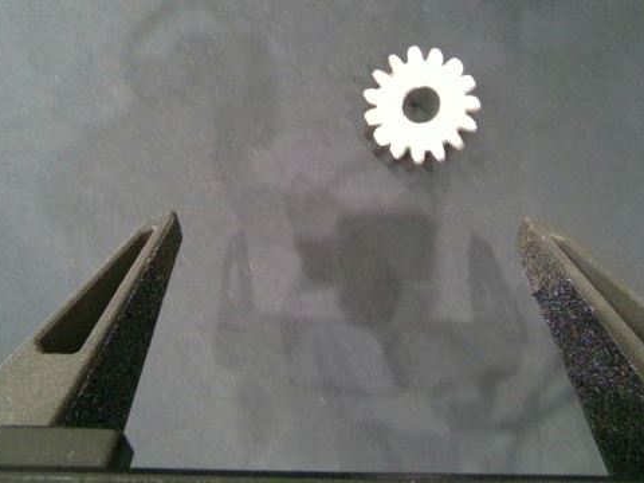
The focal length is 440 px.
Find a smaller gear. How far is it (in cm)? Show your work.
Position in the image: (421, 101)
Opposite edges: (382, 145), (462, 66)
Size in pixels = √((462 - 382)² + (145 - 66)²) = 112 px
Physical size ≈ 4.2 cm
Depth = focal length × physical size / size in pixels = 440 × 4.2 / 112 = 16.5 cm
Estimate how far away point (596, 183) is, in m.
0.184
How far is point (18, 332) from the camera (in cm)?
19.9
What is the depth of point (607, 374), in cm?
8.4
